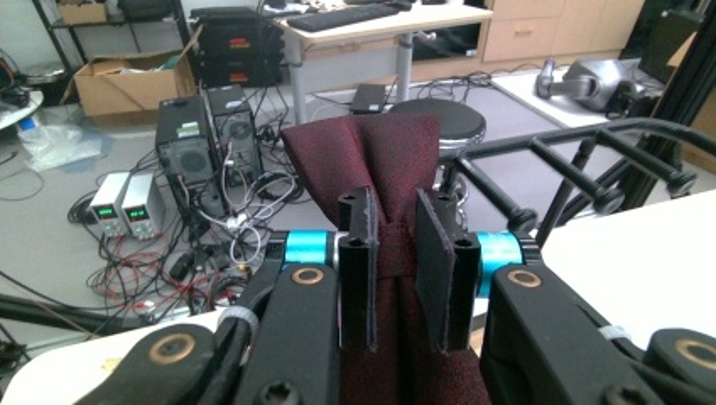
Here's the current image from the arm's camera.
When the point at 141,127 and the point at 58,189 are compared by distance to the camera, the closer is the point at 58,189.
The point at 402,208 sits 0.12 metres from the camera.
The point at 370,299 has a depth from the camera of 0.08 metres.
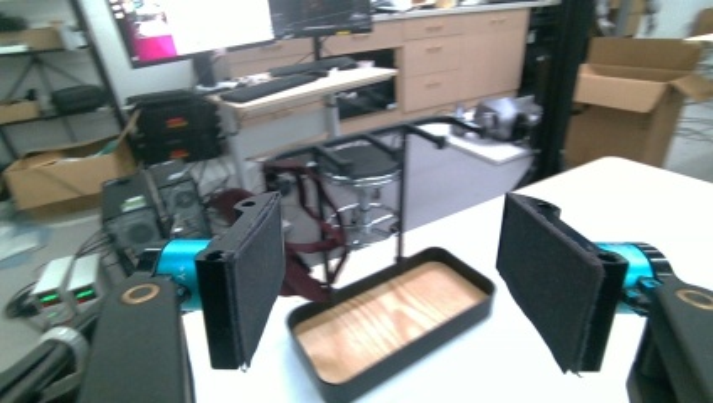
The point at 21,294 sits 1.47 metres from the camera.
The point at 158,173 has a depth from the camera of 1.61 metres.
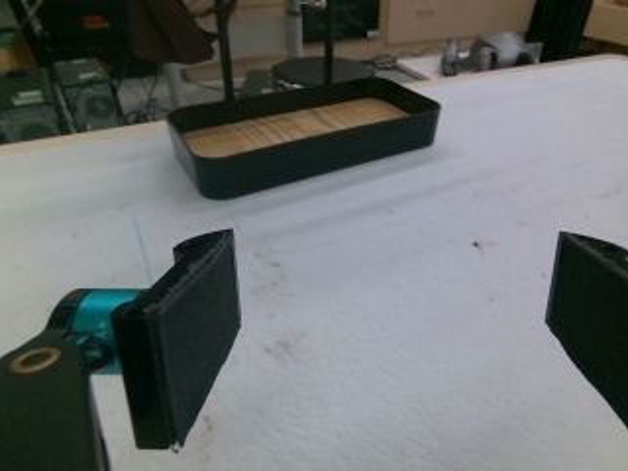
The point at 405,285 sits 0.22 metres from the camera.
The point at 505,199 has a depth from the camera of 0.28 metres.
